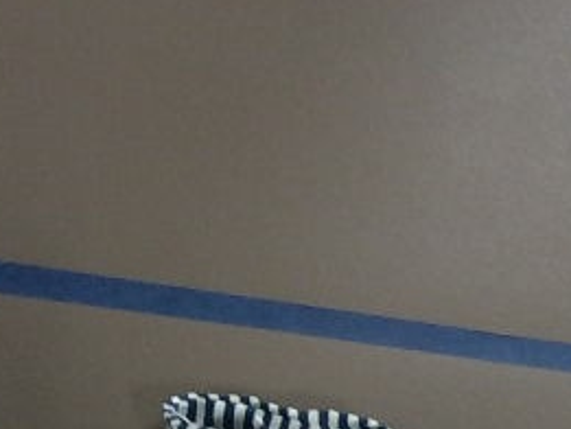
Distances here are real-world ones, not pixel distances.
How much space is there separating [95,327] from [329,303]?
0.240ft

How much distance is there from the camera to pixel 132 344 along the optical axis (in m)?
0.314

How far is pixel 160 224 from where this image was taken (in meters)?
0.330

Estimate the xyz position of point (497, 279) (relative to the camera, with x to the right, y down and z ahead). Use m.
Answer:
(0.072, 0.022, 0.340)

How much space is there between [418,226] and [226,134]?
7.1 centimetres

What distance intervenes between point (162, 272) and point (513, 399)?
0.394 feet

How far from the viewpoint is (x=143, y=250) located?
1.068 feet

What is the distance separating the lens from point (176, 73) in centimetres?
35.0

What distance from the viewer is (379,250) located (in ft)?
1.107

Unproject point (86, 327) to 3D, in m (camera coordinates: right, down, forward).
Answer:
(-0.060, 0.034, 0.314)

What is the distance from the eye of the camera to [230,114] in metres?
0.347

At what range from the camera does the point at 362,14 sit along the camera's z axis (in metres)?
0.369

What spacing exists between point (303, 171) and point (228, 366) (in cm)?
7.1

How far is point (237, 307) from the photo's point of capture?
0.323 meters

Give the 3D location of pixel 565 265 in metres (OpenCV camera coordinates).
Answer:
(0.097, 0.018, 0.345)

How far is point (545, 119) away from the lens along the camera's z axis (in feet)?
1.198
